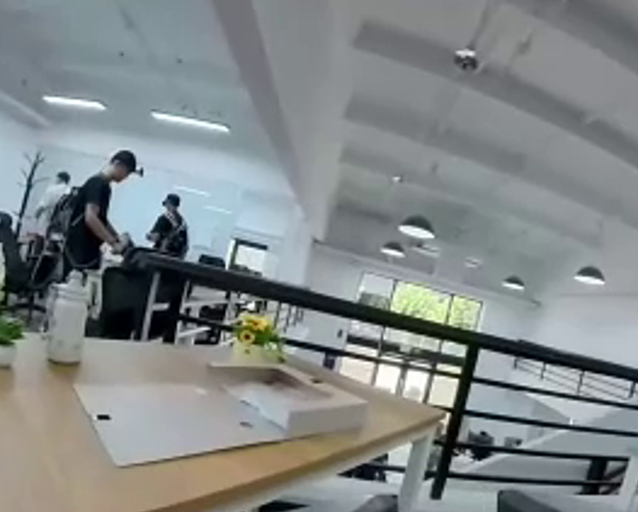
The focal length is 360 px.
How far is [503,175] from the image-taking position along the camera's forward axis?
17.004ft

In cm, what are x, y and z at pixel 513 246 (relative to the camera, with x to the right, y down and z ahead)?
(321.3, -24.7, 561.2)

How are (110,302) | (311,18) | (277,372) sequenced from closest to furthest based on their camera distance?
(277,372) < (110,302) < (311,18)

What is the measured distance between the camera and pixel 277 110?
255.4 centimetres

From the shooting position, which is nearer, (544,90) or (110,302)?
(110,302)

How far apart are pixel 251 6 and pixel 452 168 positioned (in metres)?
4.581

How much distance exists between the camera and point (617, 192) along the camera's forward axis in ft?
14.165

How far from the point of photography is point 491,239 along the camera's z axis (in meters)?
5.687

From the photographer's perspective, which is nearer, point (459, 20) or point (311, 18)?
point (311, 18)

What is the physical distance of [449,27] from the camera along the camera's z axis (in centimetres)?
306.3

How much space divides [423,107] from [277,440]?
4652mm

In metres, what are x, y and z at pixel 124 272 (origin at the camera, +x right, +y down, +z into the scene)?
(-0.970, 0.062, 1.873)

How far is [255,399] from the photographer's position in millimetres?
790

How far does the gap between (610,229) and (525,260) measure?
1.687 m

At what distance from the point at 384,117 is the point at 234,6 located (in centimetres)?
362.3

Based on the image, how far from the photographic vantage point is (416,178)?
18.898 feet

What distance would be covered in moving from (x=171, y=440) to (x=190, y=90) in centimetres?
591.8

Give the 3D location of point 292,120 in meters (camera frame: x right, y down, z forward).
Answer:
(-0.229, -1.028, 2.873)

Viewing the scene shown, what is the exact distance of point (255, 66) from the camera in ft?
6.787

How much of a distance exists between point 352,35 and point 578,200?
12.765 ft

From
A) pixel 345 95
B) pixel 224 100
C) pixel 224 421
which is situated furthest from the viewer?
pixel 224 100

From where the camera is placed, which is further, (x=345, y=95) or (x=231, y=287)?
(x=345, y=95)

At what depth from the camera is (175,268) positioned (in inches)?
65.01
